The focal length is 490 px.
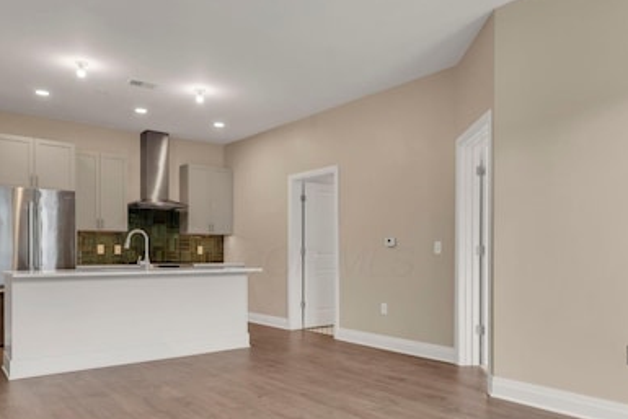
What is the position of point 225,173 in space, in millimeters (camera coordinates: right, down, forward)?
(-1349, -525, 7574)

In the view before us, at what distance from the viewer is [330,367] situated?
4334 millimetres

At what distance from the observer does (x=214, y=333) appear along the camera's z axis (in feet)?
16.4

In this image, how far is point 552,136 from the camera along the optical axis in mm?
3252

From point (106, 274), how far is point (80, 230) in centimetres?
249

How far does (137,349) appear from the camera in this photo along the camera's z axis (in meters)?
4.47

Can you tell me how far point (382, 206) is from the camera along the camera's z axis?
210 inches

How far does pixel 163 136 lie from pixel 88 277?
321cm

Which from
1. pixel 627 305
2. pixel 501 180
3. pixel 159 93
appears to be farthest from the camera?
pixel 159 93

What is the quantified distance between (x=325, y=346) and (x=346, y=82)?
9.19 feet

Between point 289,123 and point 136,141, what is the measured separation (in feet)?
7.35

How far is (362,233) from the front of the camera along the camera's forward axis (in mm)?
5525

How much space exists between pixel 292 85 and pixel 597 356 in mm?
3688

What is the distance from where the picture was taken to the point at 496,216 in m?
3.49

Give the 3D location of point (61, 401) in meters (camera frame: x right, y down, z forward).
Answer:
(-1.76, 1.34, 3.26)

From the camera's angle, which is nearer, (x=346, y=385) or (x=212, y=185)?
(x=346, y=385)

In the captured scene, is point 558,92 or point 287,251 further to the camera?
point 287,251

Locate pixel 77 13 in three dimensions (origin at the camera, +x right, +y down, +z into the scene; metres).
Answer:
(-1.67, -1.36, 3.60)

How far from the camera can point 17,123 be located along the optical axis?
6.09 meters

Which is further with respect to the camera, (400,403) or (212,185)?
(212,185)

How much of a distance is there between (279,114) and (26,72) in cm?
274

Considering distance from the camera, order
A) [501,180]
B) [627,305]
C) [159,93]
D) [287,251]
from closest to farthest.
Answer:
1. [627,305]
2. [501,180]
3. [159,93]
4. [287,251]

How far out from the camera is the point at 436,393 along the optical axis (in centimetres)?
352
